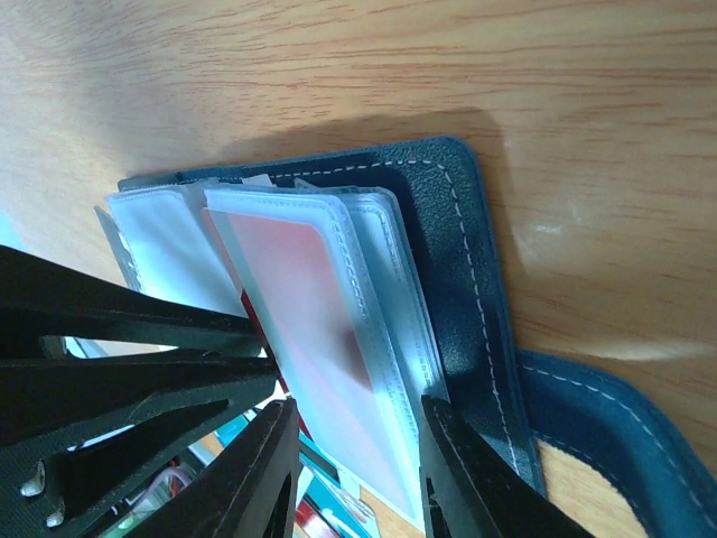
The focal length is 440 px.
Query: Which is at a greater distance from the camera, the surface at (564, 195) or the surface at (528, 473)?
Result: The surface at (528, 473).
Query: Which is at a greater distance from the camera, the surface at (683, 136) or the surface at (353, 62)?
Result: The surface at (353, 62).
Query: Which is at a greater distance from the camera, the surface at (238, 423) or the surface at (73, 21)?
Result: The surface at (238, 423).
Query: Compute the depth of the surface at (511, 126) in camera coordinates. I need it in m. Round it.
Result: 0.06 meters.
